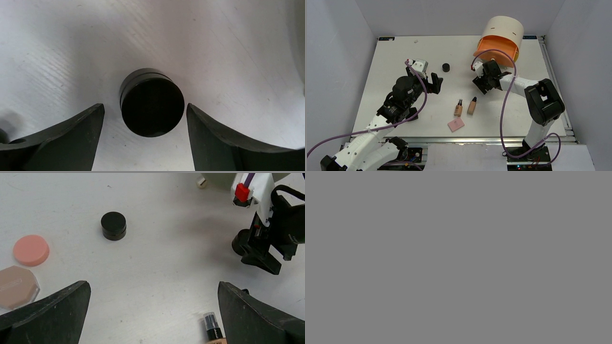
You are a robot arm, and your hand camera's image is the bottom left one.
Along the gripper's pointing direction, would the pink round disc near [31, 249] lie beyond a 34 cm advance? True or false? False
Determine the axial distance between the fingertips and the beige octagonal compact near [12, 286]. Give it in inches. 4.4 in
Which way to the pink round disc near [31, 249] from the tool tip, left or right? Left
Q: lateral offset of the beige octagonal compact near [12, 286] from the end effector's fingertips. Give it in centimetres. Left 22.2 cm
